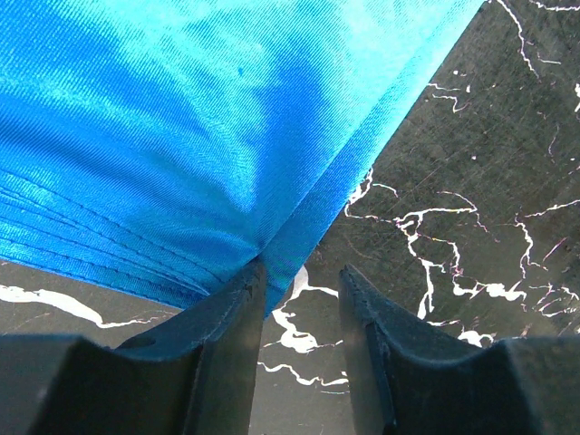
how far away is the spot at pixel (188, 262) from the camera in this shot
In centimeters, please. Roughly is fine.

Approximately 14cm

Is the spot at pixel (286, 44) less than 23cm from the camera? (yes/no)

Yes

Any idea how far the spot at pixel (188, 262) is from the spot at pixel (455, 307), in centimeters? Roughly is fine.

Approximately 14cm

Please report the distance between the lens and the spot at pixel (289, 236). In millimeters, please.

Approximately 142mm

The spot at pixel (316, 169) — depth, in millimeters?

Approximately 131mm

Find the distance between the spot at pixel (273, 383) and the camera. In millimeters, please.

Approximately 187mm

